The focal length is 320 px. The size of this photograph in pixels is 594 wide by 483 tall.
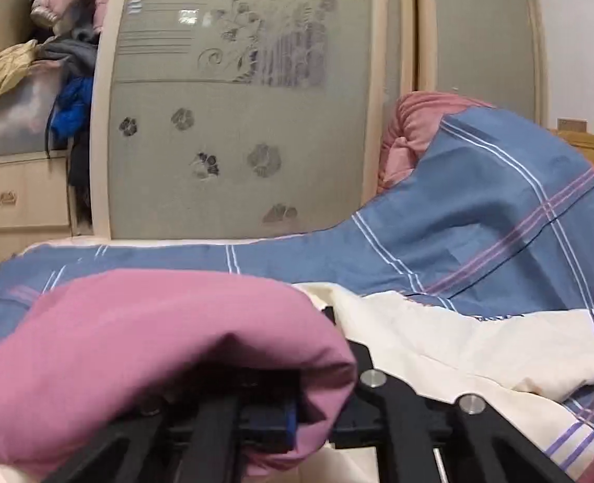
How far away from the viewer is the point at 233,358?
0.074m

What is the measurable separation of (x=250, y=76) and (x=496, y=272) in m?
0.736

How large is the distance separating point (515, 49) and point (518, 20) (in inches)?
7.54

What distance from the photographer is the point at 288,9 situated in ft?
2.400

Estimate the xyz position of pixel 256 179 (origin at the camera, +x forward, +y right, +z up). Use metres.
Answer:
(0.853, -0.109, 0.168)

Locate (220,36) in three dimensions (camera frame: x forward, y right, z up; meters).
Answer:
(0.704, -0.207, 0.537)

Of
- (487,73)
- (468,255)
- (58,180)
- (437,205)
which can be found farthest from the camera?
(487,73)

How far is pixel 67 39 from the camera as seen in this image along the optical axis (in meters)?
0.646

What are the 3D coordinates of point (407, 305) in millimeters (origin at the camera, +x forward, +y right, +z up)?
(379, 138, -80)

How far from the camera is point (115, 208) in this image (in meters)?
0.747

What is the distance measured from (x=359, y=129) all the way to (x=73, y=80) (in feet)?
2.816

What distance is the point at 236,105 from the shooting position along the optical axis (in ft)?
2.552

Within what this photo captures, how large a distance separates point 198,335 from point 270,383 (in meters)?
0.025

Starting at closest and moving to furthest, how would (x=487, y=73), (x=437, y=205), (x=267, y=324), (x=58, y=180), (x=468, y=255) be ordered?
1. (x=267, y=324)
2. (x=468, y=255)
3. (x=437, y=205)
4. (x=58, y=180)
5. (x=487, y=73)

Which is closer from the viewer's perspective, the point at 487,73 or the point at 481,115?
the point at 481,115

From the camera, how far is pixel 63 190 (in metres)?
0.730

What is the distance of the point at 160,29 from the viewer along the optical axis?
0.646m

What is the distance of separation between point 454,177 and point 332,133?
16.50 inches

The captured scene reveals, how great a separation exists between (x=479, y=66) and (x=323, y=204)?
87.2cm

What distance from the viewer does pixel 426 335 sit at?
324 millimetres

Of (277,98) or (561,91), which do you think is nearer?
(277,98)

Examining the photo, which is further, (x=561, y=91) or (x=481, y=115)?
(x=561, y=91)

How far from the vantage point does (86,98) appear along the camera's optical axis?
0.650 metres
